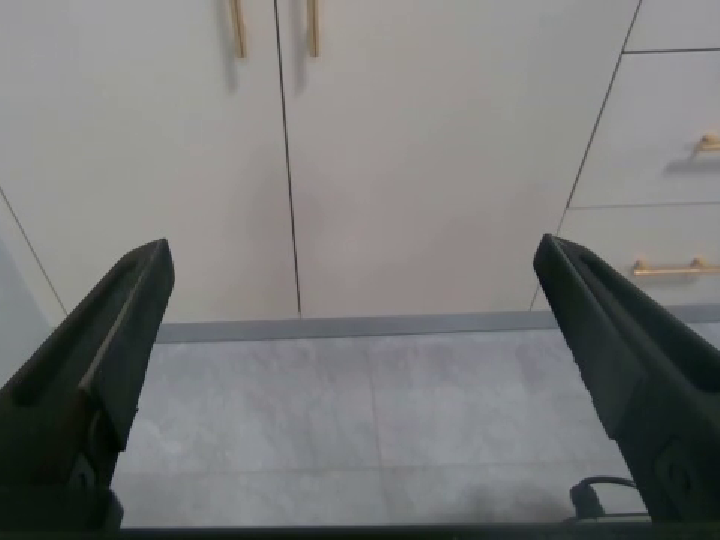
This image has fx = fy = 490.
- Tell me how far into the scene the cupboard doors at x=444, y=150 sits, measured from the camera.
- ~65.6 cm.
- Tell me how far into the scene the spot at pixel x=188, y=206 sits, measured from the camera.
- ~67.1 cm.
- Tell me how far into the scene the spot at pixel x=188, y=209 sits, measured from the camera.
- ~67.5 cm.
- Tell me how far into the scene the spot at pixel x=596, y=69 sits, measured from the camera.
- ~60.6 cm.
- Tell me how far into the scene the spot at pixel x=587, y=117 sits, measured from the camera.
- ~64.8 cm.
- Tell me how far into the scene the spot at pixel x=408, y=201 sits, measured from the camera.
- ~70.8 cm.
- What's the range from the camera to the spot at pixel x=492, y=341?
- ~99.5 cm.
